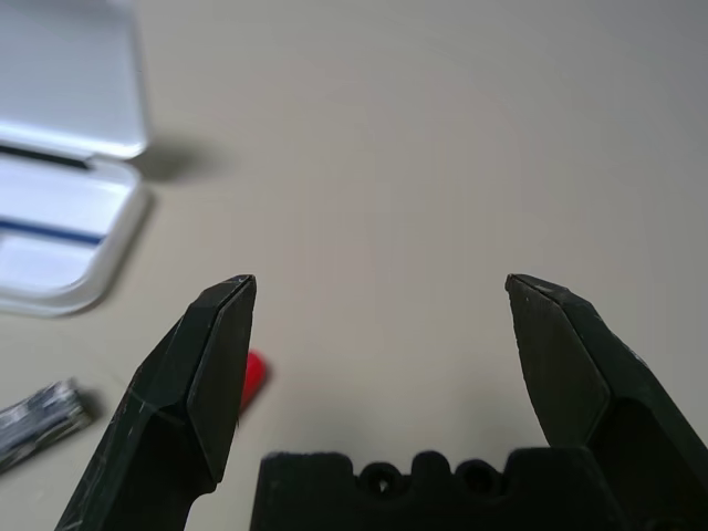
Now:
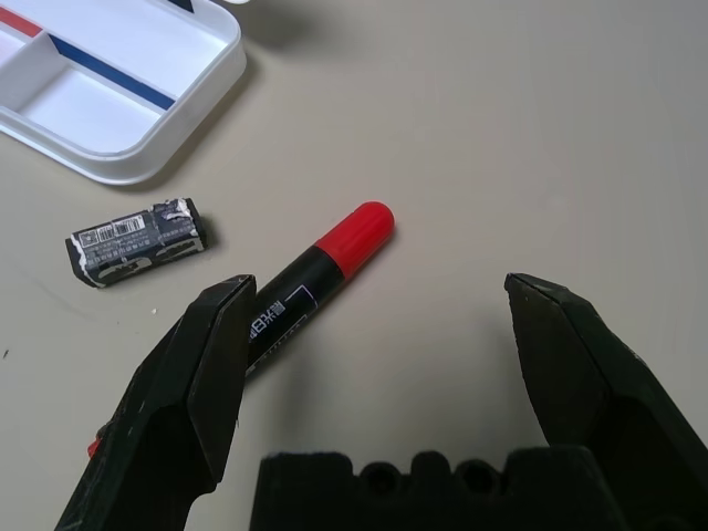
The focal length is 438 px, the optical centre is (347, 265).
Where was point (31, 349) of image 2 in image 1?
out of view
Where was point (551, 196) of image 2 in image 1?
[394, 316]
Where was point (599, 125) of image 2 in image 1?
[425, 250]
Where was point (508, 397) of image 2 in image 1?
hidden
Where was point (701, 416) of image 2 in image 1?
hidden
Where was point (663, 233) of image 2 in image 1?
[489, 329]
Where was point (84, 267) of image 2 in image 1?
out of view
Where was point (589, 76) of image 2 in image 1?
[412, 213]
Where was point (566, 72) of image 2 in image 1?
[394, 213]
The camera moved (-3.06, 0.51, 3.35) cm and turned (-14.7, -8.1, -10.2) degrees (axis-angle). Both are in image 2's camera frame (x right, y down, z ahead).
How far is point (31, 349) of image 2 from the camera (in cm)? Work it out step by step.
Match in image 1: out of view, so can't triangulate
Estimated depth ≈ 13.8 cm
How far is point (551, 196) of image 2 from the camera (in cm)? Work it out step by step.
Match in image 1: (394, 316)
Lens distortion: small
With the camera's turn undone = (394, 316) rotated by (14.7, 8.1, 10.2) degrees = (458, 217)
Disparity in x = 458 − 551 = -93 px
Pixels from centre = 458 − 347 = 111 px
Depth = (focal length × move right − pixels from centre × move ahead) ÷ disparity = (438 × (-3.06) − 111 × 3.35) ÷ (-93) = (-1340.28 − 371.85) ÷ (-93) = -1712.13 ÷ (-93) = 18.4 cm
